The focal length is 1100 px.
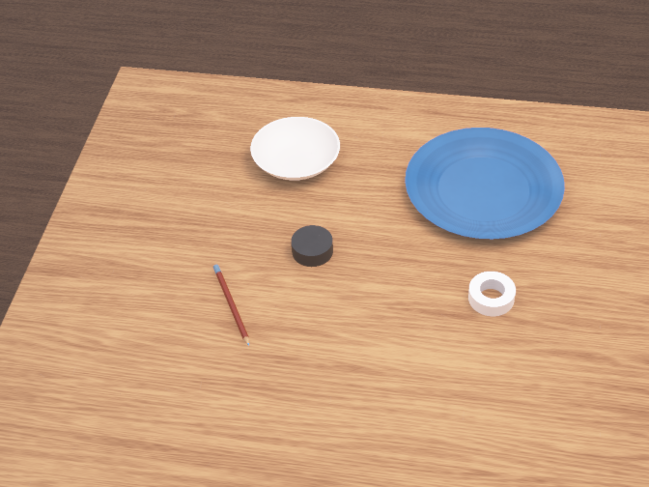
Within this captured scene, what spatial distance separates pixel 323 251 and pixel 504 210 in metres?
0.262

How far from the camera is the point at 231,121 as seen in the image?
164.2 cm

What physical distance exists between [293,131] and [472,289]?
1.273ft

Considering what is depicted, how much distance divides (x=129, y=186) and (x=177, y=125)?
0.459 feet

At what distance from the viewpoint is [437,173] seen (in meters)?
1.543

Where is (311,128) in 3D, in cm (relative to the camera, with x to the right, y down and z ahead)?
(-1.9, -16.6, 159.6)

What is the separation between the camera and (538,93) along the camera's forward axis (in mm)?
2879

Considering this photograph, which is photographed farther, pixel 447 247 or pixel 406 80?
pixel 406 80

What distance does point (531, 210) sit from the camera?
1484mm

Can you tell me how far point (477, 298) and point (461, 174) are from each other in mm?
239

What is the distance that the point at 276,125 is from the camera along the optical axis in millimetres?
1593

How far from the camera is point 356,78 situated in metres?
2.944

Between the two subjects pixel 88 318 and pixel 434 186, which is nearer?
pixel 88 318

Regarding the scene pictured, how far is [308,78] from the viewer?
9.680ft

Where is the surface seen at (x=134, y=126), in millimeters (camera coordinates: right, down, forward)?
(-282, -174, 1642)

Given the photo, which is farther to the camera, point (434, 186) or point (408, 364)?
point (434, 186)

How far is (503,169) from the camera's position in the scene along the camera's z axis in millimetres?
1547
